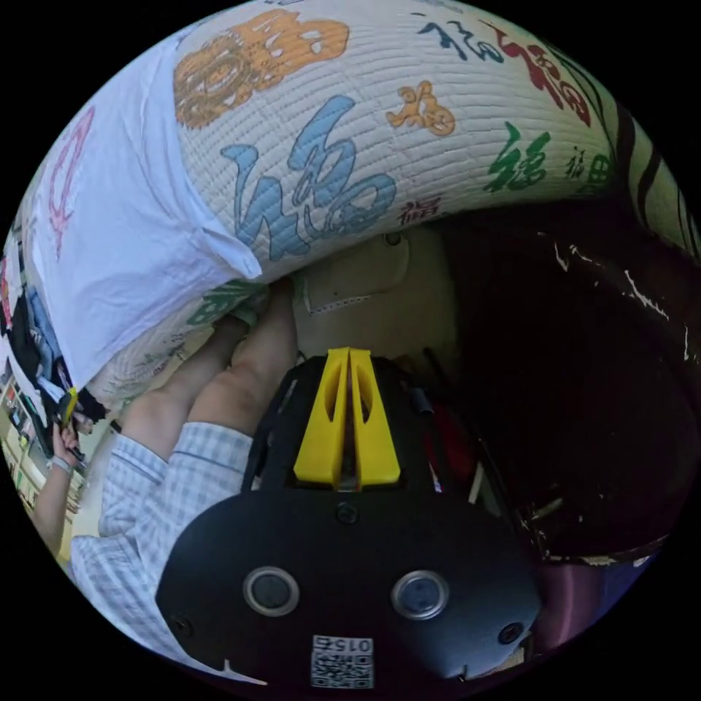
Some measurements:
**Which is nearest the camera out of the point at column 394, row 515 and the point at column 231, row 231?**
point at column 394, row 515

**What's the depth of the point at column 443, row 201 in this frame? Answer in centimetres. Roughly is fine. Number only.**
17

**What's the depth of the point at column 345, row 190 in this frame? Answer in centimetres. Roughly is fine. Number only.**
14

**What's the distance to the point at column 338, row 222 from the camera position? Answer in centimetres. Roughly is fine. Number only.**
17

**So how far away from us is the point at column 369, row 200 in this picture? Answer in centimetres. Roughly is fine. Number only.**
15

